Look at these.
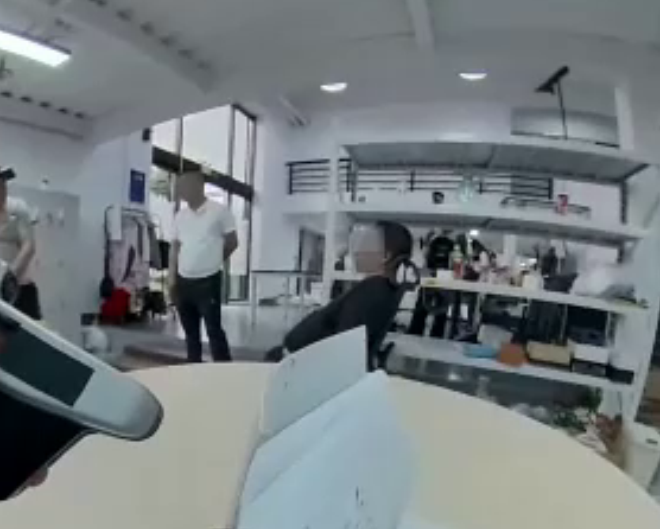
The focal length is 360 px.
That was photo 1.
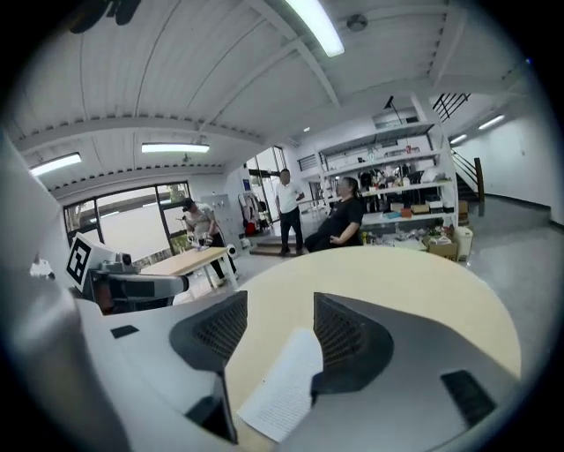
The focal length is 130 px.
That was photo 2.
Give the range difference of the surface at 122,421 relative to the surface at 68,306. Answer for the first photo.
-3.08 m

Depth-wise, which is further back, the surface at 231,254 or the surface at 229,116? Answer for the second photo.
the surface at 231,254

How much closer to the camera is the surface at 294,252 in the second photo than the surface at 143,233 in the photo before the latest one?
1.94 m

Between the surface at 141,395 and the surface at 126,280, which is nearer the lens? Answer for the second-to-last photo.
the surface at 141,395

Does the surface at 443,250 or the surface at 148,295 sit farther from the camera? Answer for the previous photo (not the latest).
the surface at 148,295

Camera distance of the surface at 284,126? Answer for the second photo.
2.53 m

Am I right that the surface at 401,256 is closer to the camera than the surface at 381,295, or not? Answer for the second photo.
no

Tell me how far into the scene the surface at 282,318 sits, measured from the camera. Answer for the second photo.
0.38 m

